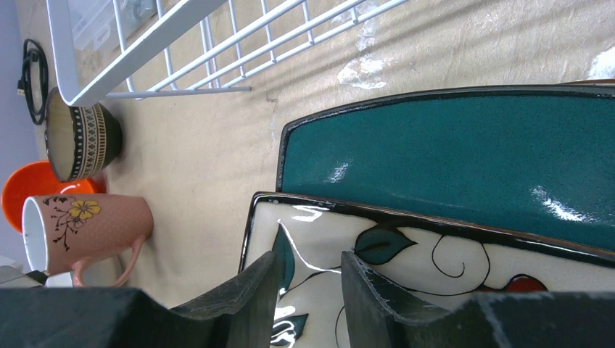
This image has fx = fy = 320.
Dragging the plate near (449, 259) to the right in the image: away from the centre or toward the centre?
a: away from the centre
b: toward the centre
a
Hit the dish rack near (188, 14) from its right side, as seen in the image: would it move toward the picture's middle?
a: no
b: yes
a
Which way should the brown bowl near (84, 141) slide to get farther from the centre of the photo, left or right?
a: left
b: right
a
